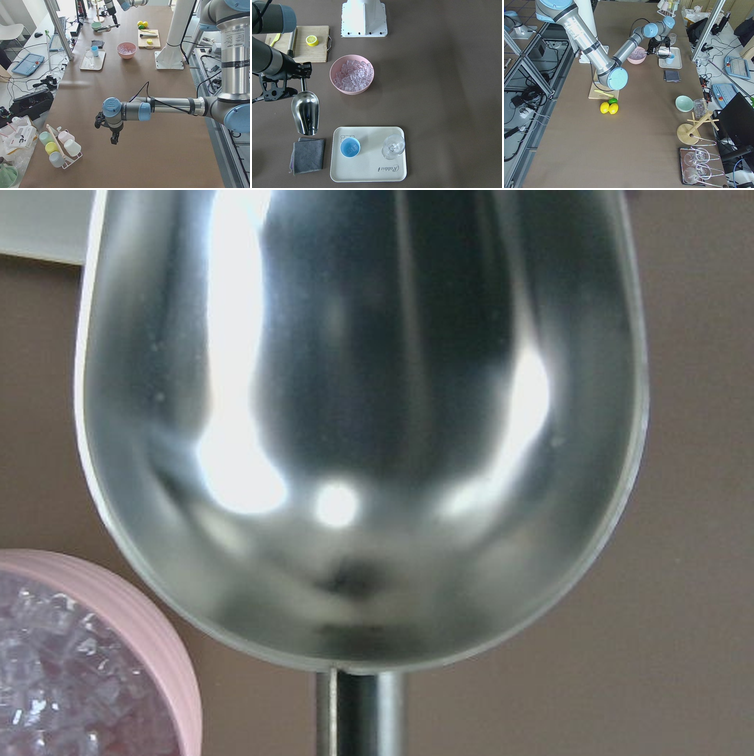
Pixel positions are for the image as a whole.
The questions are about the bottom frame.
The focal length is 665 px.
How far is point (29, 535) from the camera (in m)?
0.399
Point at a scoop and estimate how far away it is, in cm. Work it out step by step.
Pixel: (357, 407)
Edges: (113, 535), (607, 535)
Size in the image = 607 - 113 = 494 px
True size ≈ 9.9 cm
Depth = focal length × true size / size in the image = 665 × 9.9 / 494 = 13.3 cm
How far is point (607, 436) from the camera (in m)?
0.135
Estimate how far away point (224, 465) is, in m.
0.138
